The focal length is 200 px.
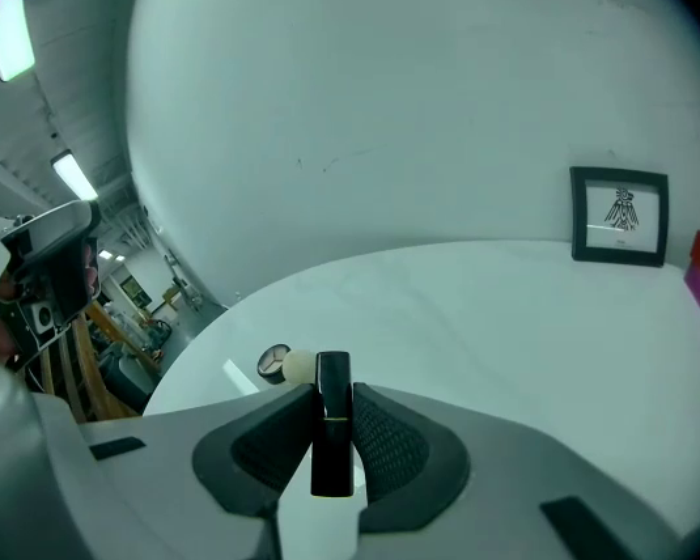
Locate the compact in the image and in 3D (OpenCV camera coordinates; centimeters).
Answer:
(272, 361), at (-9.3, 10.0, 21.6)

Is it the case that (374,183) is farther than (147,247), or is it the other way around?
(147,247)

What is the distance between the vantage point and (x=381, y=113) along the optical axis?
24.8 cm

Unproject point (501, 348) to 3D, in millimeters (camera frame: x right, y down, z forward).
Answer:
(139, 60, 152)

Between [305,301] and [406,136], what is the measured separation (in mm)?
309

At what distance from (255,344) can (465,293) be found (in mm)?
309

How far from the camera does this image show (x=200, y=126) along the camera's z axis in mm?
436

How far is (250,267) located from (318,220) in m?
0.587

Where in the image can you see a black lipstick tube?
(331, 442)

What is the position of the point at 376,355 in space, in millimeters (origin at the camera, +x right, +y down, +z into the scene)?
(28, 79, 200)

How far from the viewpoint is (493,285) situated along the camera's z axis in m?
0.211

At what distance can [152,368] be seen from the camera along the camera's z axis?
5.056ft

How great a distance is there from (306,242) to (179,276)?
372.9 centimetres

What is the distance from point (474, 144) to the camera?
0.703 ft

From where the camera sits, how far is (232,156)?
1.518 ft

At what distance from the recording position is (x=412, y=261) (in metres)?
0.315

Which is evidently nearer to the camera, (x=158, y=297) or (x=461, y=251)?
(x=461, y=251)

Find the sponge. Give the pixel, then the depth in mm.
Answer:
[301,369], 157 mm

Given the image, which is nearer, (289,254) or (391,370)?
(391,370)

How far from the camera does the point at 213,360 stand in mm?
288
